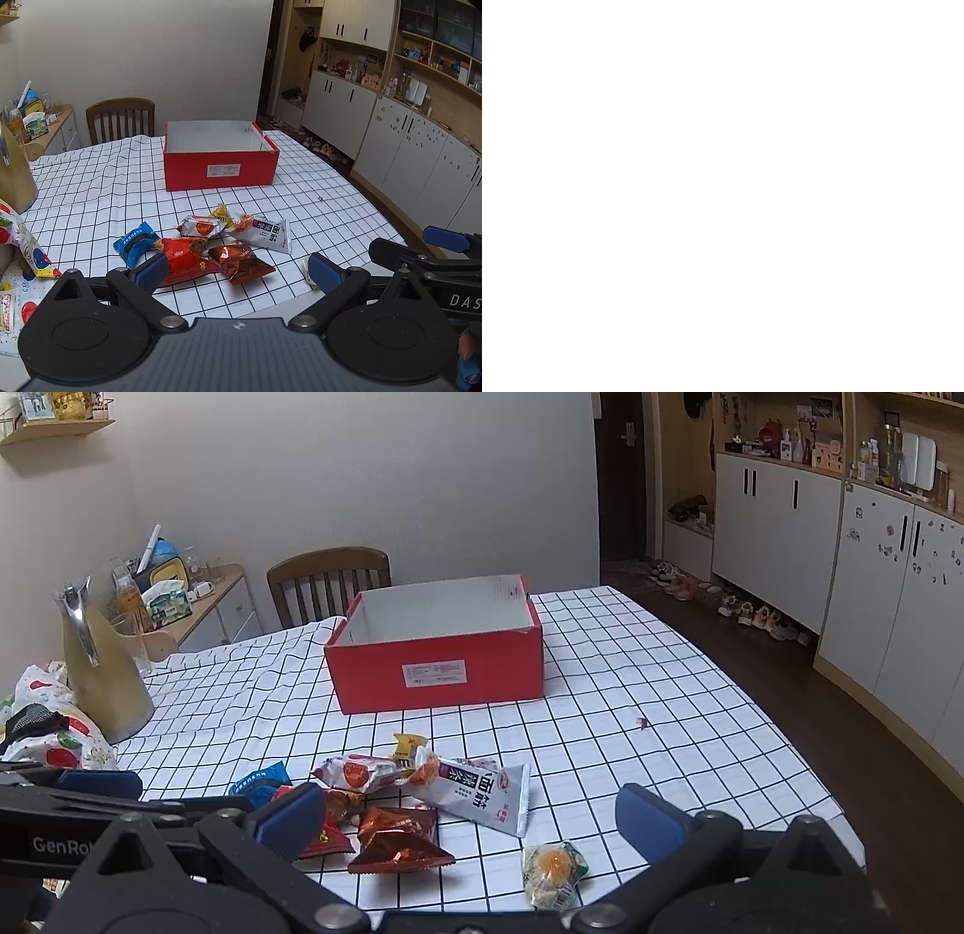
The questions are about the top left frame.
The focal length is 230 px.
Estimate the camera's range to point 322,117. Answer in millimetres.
2458 millimetres
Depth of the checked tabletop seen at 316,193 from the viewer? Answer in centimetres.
60.2 centimetres
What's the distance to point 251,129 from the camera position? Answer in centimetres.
69.6 centimetres
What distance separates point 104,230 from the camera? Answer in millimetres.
410 millimetres
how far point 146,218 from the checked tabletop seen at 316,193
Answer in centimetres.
44.5 centimetres
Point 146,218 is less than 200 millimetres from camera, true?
No
